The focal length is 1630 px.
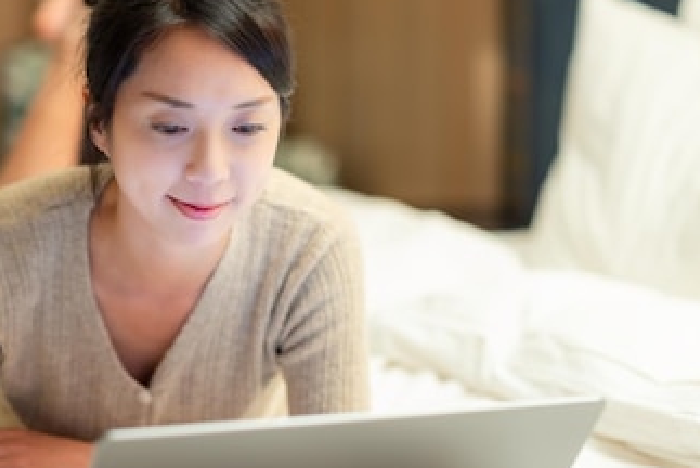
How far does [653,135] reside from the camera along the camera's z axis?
97.1 inches

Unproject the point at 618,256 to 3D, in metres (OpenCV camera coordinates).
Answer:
(0.39, 0.03, 2.42)

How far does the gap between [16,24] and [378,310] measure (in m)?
2.73

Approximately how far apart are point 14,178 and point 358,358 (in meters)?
0.98

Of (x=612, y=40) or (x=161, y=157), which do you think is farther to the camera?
(x=612, y=40)

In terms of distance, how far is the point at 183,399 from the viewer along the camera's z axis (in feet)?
5.62

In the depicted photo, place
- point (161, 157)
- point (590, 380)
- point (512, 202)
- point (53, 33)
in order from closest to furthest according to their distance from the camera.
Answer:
1. point (161, 157)
2. point (590, 380)
3. point (53, 33)
4. point (512, 202)

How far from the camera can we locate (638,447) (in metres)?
1.73

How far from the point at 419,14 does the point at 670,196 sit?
1823 mm

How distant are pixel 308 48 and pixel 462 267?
2278 mm

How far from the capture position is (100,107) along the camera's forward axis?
1545mm

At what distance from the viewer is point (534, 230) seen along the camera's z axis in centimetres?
278

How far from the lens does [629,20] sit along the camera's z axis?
2.73m

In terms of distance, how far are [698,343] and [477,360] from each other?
0.91 ft

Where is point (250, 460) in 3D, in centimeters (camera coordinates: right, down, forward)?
(-7, 16, 116)

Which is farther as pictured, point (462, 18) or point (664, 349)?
point (462, 18)

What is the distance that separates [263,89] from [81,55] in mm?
259

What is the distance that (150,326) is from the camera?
170 centimetres

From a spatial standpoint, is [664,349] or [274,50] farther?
[664,349]

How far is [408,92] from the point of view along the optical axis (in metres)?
4.19

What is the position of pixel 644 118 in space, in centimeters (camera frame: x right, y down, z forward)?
(45, -18, 250)

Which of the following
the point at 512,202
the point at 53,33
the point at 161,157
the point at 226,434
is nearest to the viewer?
the point at 226,434

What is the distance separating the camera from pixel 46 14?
8.92 feet
